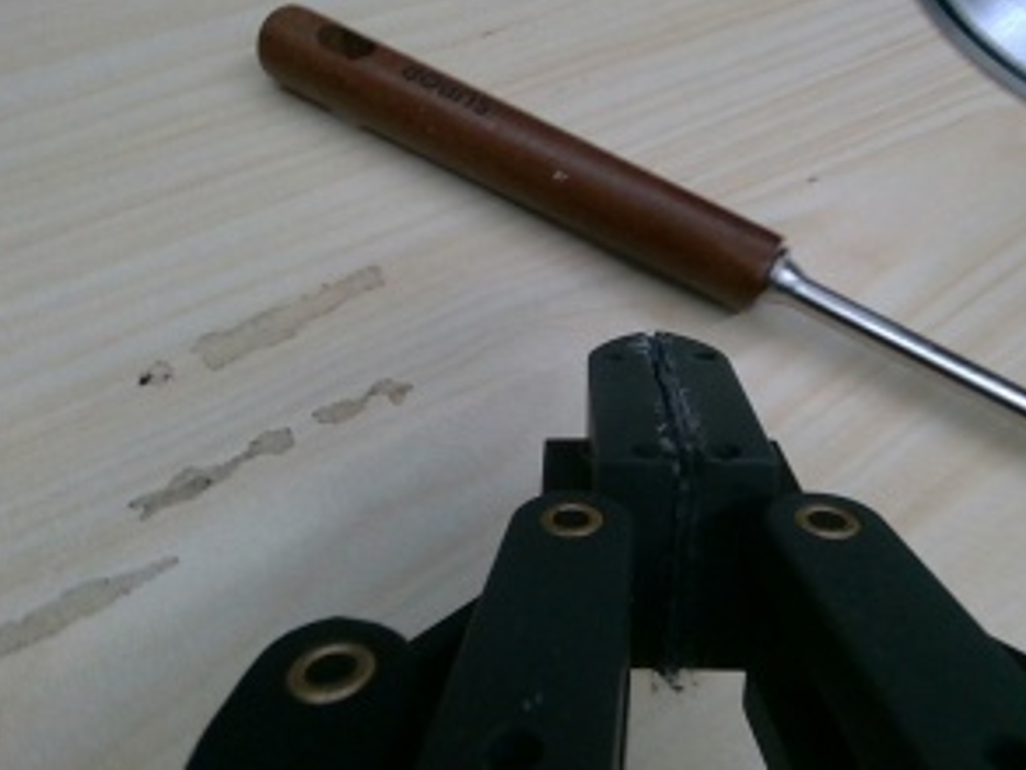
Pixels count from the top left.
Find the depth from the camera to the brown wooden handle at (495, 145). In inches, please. 6.4 in.
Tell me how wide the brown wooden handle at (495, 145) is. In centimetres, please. 1.6 cm.
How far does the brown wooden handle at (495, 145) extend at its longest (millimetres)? 125 mm.
